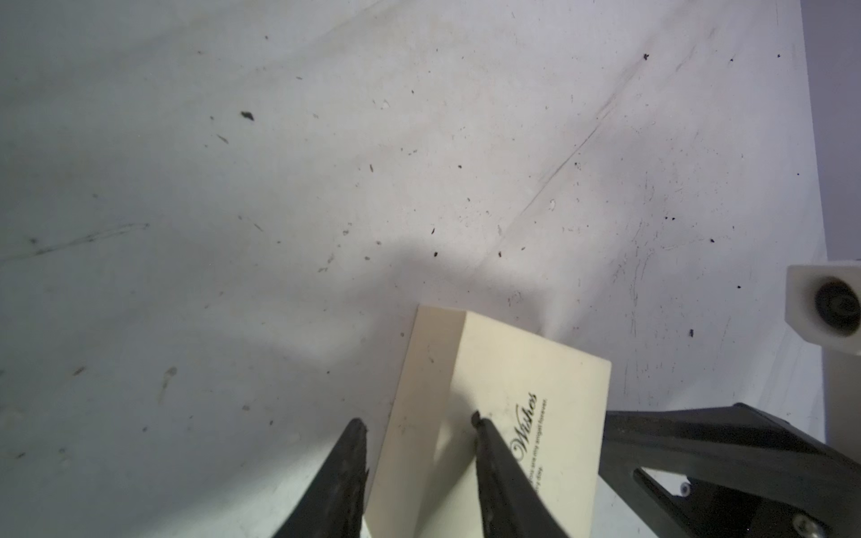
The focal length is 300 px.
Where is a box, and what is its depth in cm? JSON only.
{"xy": [476, 365], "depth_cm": 9.8}
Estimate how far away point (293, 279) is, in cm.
10.6
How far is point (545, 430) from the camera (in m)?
0.11
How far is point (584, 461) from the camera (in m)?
0.12
